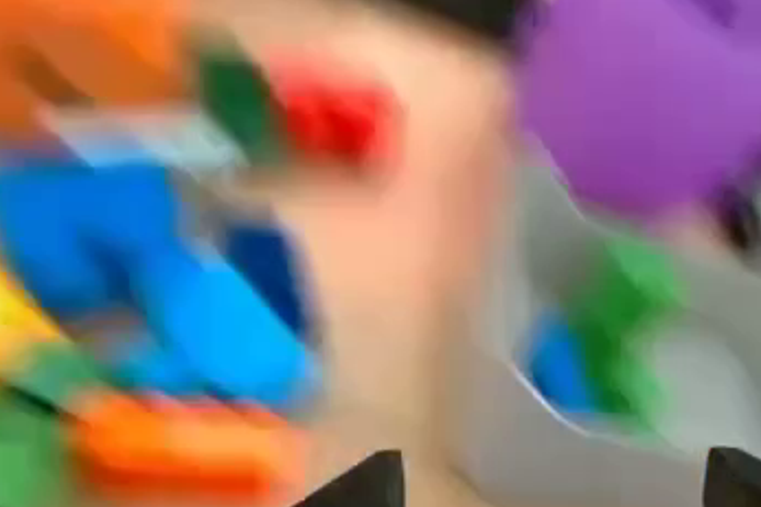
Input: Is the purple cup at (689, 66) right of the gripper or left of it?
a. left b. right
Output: b
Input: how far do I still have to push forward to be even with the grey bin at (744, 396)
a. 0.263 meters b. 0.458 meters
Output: a
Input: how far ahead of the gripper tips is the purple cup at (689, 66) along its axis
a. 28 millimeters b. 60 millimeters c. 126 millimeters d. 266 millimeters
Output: d
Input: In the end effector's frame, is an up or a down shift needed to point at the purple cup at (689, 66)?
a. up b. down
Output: a
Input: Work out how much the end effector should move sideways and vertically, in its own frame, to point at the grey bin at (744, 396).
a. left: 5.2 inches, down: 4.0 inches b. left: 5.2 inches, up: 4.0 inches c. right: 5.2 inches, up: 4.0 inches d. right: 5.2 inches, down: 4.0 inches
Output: d
